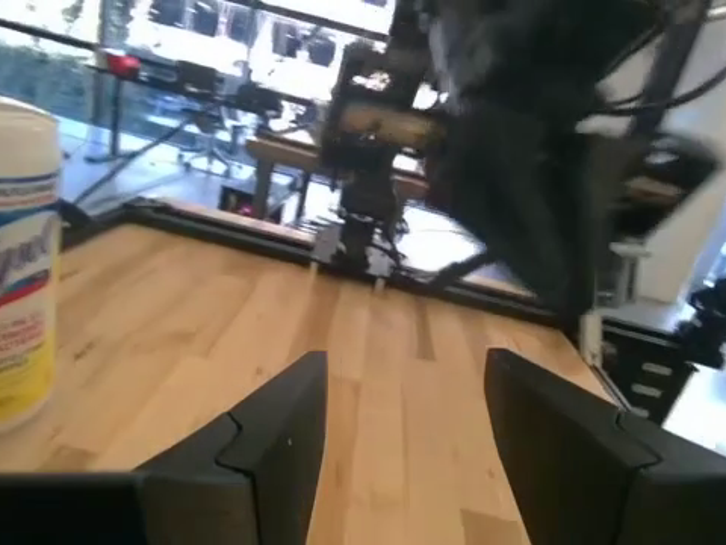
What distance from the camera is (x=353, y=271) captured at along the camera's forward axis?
2.592ft

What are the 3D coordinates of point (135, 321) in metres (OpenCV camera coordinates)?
(-0.238, 0.052, 0.512)

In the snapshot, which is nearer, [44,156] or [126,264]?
[44,156]

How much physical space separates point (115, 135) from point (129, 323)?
436.4 cm

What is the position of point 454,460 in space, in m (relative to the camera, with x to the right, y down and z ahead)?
(0.080, 0.165, 0.426)

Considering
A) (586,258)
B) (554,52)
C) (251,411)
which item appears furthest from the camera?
(554,52)

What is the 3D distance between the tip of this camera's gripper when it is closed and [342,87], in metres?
0.136

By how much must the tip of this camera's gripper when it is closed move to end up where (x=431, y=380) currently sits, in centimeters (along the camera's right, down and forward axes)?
(6.6, 10.1, 43.7)

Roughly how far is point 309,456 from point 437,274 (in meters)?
0.718

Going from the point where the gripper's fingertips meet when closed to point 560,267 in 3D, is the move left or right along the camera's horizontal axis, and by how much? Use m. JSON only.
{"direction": "right", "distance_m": 0.063}

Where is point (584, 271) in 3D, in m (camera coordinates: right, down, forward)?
(0.081, 0.000, 0.178)

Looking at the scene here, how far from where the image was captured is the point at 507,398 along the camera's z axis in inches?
3.62

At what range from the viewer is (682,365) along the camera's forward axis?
790 mm

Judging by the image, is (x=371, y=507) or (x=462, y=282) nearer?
(x=371, y=507)

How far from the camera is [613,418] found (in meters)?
0.071

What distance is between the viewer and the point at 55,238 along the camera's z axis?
325 mm

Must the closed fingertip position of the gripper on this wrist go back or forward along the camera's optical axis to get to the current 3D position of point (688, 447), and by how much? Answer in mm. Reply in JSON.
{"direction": "back", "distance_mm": 46}

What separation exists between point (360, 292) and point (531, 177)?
56.0 centimetres

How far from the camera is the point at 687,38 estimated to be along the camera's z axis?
0.643 metres

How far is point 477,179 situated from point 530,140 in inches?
1.01

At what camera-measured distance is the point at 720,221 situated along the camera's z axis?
3.817m

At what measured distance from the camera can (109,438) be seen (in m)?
0.356

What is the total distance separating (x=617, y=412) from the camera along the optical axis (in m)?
0.072

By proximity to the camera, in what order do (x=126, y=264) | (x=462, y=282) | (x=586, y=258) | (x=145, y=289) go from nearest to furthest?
1. (x=586, y=258)
2. (x=145, y=289)
3. (x=126, y=264)
4. (x=462, y=282)

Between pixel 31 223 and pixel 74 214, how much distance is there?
16.28 inches

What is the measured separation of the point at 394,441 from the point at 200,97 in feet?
13.835

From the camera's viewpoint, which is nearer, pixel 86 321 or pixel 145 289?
pixel 86 321
